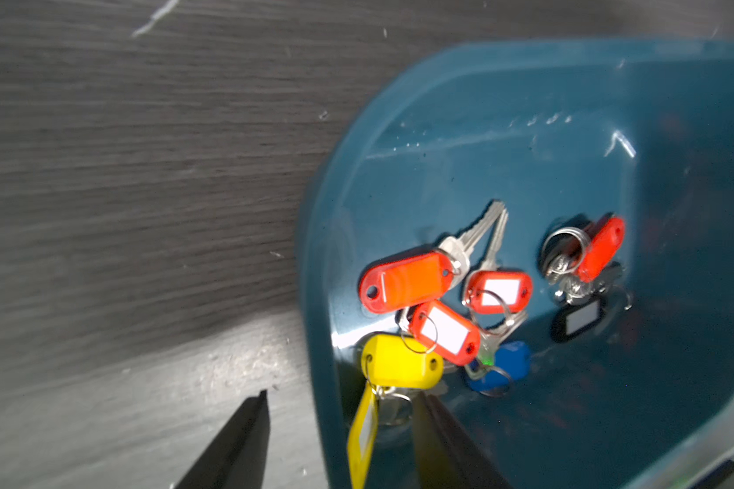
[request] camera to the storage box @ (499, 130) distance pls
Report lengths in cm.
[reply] Roughly 14.5 cm
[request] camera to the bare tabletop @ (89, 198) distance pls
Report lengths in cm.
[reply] Roughly 9.6 cm
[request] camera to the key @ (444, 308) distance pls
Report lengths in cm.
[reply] Roughly 14.5 cm
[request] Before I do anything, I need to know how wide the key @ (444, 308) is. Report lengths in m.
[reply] Roughly 0.021 m
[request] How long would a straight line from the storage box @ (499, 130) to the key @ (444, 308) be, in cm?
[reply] Roughly 8.6 cm
